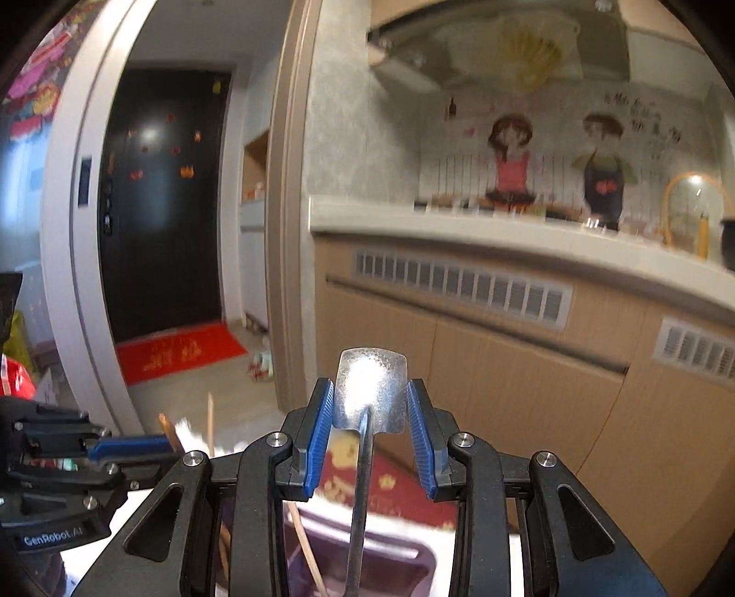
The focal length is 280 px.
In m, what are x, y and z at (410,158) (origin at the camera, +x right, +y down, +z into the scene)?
(0.195, -0.711, 1.171)

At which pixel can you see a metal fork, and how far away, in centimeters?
[367,404], 11.5 centimeters

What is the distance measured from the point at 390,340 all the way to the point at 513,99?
1.087 meters

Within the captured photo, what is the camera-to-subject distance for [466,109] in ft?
3.179

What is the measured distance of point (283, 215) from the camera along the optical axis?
2.761ft

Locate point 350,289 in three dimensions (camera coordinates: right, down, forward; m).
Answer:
(-0.057, -0.068, 0.859)

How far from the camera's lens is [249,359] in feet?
5.350

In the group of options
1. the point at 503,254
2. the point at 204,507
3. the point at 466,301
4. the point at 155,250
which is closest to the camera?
the point at 204,507

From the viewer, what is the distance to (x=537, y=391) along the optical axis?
483 mm

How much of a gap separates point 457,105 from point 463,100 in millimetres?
39

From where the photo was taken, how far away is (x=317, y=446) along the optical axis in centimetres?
8.1

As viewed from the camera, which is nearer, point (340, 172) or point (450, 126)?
point (340, 172)

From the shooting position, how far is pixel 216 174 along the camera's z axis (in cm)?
180.2

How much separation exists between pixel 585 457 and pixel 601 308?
0.316m

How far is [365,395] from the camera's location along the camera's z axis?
0.118 meters

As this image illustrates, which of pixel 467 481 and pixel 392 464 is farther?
pixel 392 464

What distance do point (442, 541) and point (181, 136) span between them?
100.57 inches

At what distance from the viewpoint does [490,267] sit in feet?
1.721
